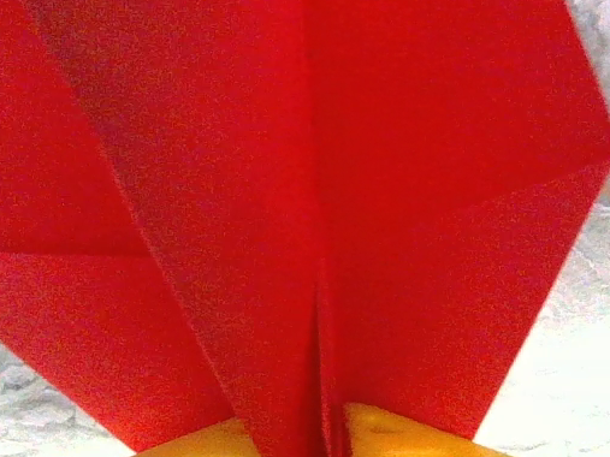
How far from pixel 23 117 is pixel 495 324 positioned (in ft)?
0.284

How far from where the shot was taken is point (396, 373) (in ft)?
0.277

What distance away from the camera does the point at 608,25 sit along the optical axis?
0.088 metres

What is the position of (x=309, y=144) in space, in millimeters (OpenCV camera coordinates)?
(1, -14, 79)

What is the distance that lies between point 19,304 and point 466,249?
76mm

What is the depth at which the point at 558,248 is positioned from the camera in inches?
3.29

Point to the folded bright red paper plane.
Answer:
(278,179)

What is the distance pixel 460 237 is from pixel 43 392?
0.287 feet

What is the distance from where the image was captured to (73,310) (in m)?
0.078

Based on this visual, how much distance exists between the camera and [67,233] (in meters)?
0.076

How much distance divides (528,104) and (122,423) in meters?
0.092

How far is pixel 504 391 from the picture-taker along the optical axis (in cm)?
10.3

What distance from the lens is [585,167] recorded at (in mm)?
84

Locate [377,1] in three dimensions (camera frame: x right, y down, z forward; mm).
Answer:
(12, -36, 77)

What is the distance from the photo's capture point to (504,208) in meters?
0.081
